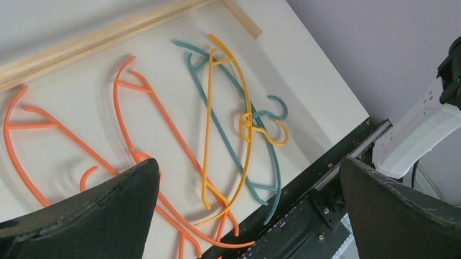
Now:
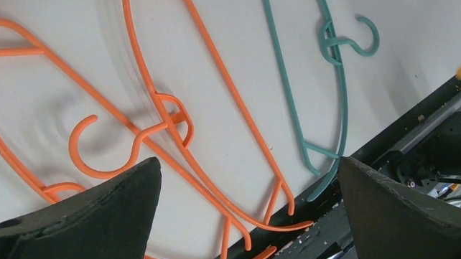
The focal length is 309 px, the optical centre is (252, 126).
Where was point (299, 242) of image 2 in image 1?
[243, 258]
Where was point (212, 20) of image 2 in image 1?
[171, 107]
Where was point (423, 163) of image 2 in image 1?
[333, 194]
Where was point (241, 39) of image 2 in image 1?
[191, 118]
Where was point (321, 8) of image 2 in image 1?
[242, 96]
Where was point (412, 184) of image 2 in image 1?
[327, 210]
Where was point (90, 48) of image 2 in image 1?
[92, 127]
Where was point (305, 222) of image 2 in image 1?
[249, 241]
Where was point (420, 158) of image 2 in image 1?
[331, 192]
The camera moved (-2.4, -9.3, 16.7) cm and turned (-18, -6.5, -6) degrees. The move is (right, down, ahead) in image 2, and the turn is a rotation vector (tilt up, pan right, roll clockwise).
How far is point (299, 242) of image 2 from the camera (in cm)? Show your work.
Same point in image 1: (243, 258)
Lens distortion: small
Corrected for the turn = (243, 258) rotated by (18, 6.5, 6) degrees = (270, 154)
Shift in y = 154 - 242 = -88 px
Pixels from centre = 154 - 126 = 28 px
Depth = (focal length · move down - pixels from centre · move ahead) / shift = (309 · (-9.3) - 28 · 16.7) / (-88) = (-2873.7 - 467.6) / (-88) = -3341.3 / (-88) = 38.0 cm
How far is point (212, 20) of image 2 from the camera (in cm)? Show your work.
Same point in image 1: (171, 107)
Lens distortion: small
Corrected for the turn = (171, 107) rotated by (18, 6.5, 6) degrees = (211, -1)
Shift in y = -1 - 20 = -21 px
Pixels from centre = -1 - 126 = -127 px
Depth = (focal length · move down - pixels from centre · move ahead) / shift = (309 · (-9.3) - (-127) · 16.7) / (-21) = (-2873.7 - (-2120.9)) / (-21) = -752.8 / (-21) = 35.8 cm
